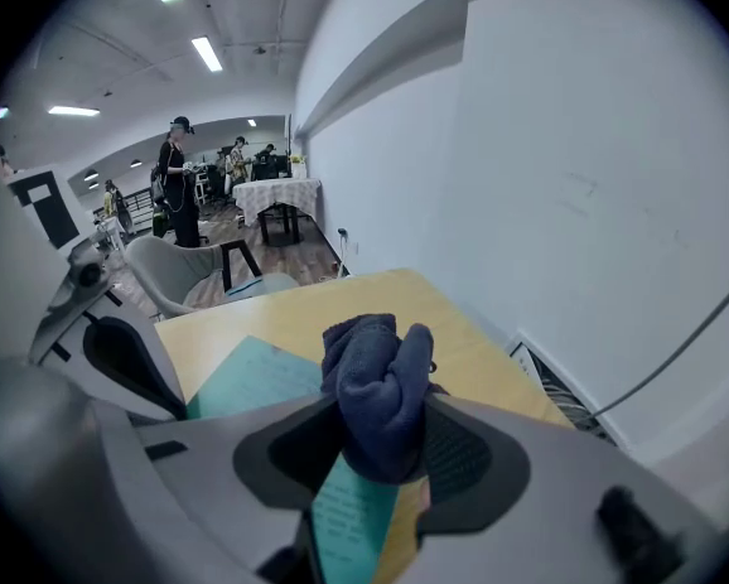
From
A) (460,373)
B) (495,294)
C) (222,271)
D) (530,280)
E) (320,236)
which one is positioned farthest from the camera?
(320,236)

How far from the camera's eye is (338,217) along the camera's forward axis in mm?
1638

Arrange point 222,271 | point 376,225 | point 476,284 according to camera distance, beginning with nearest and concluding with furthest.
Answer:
point 476,284
point 222,271
point 376,225

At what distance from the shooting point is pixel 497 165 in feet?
0.928

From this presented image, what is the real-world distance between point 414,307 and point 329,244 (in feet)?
6.650

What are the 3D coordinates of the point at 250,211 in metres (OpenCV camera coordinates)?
(-1.192, -0.839, 1.759)

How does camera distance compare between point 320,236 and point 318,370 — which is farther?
point 320,236

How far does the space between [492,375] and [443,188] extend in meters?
0.440

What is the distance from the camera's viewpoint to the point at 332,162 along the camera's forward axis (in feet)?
5.108

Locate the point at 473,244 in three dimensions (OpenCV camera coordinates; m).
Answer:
(0.245, -0.111, 0.385)

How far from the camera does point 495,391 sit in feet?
0.560

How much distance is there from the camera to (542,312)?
25.9 centimetres

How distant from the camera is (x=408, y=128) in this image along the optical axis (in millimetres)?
612

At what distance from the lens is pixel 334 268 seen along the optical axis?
6.213 ft

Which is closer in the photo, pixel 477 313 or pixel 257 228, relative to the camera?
pixel 477 313

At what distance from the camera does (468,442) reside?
0.177ft

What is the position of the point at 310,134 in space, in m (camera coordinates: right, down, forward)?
(-0.794, -2.247, 2.247)

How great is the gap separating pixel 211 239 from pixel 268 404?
341.2 cm

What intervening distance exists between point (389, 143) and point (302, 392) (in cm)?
99.5

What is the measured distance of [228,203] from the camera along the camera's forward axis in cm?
412.4

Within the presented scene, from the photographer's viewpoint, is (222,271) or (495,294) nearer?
(495,294)

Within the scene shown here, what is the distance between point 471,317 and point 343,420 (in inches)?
17.07

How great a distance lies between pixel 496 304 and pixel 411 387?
0.367m
